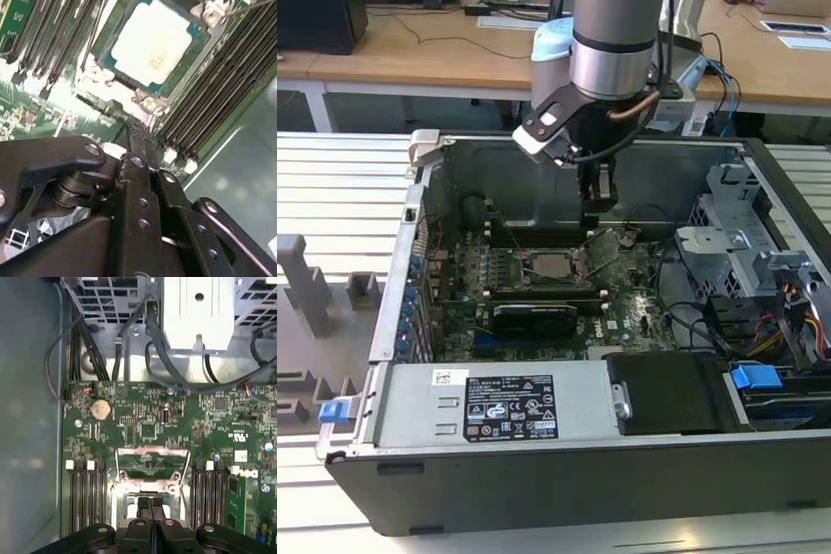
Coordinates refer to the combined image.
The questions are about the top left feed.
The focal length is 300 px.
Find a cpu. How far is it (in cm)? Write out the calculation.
Location: (153, 41)
Opposite edges: (124, 26), (179, 60)
Size in pixels = √((179 - 124)² + (60 - 26)²) = 65 px
Real size ≈ 4.3 cm
Depth = focal length × real size / size in pixels = 300 × 4.3 / 65 = 19.8 cm
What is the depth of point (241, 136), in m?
0.223
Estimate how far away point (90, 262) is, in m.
0.070
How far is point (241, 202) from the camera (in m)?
0.193
